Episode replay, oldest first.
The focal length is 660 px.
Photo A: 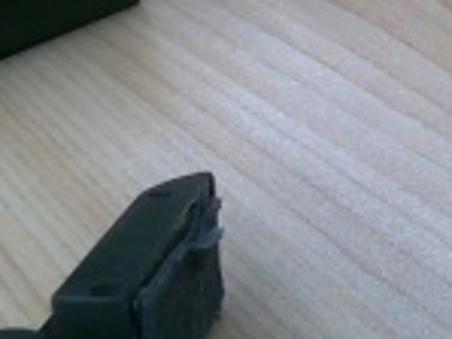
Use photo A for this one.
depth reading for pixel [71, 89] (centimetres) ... 13.5
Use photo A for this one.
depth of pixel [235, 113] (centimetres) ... 12.8
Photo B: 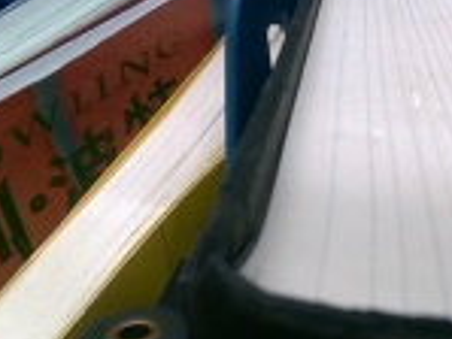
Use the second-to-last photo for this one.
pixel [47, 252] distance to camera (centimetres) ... 11.7
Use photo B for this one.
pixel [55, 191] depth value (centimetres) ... 17.9
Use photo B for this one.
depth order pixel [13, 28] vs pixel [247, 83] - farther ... pixel [13, 28]
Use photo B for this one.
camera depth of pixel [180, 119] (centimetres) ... 17.2
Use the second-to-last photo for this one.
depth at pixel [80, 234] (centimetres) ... 11.8
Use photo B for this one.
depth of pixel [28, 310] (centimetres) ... 13.1
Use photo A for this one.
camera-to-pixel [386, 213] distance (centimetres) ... 11.3
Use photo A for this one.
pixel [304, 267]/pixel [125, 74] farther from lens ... pixel [125, 74]
